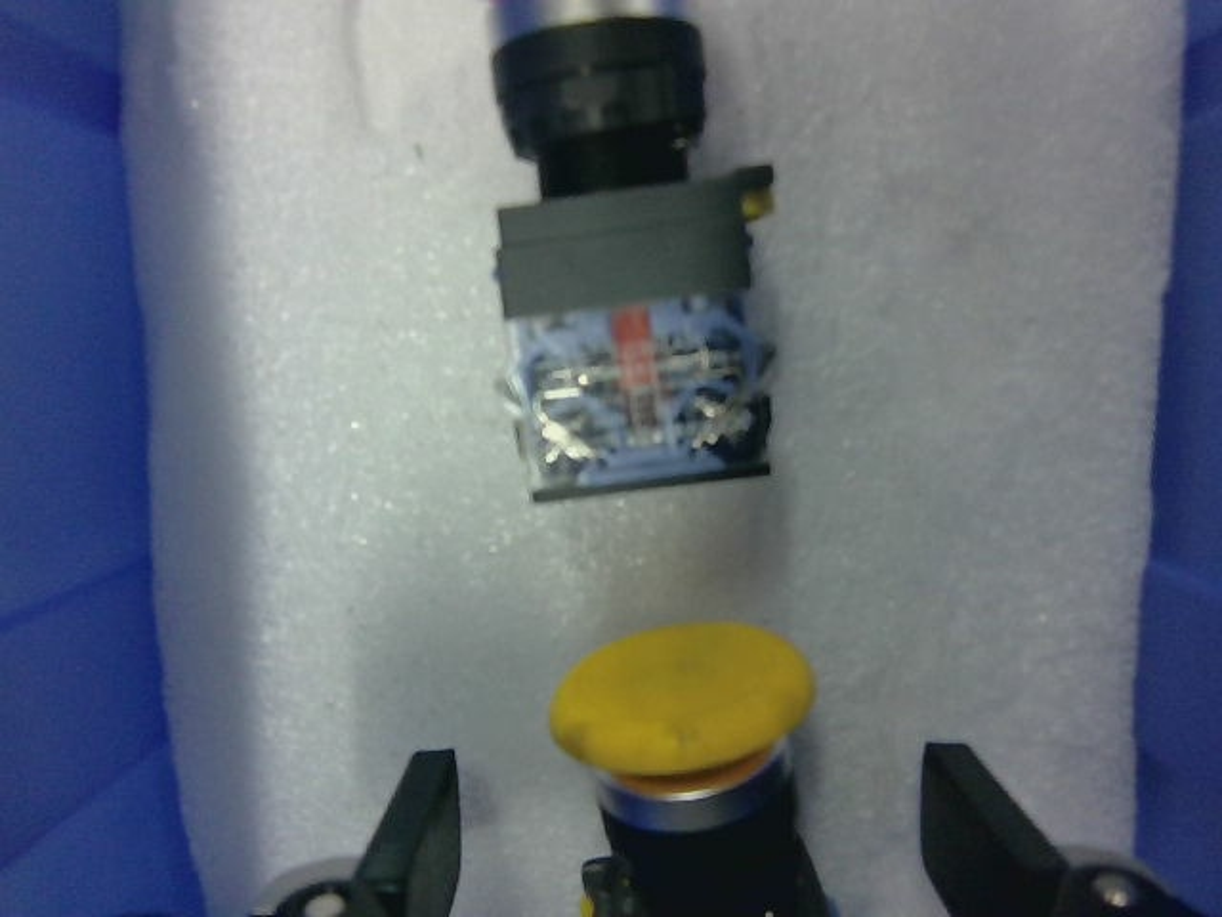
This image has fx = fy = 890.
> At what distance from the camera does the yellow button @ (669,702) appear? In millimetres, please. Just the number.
132
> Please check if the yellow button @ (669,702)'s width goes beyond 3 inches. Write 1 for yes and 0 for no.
0
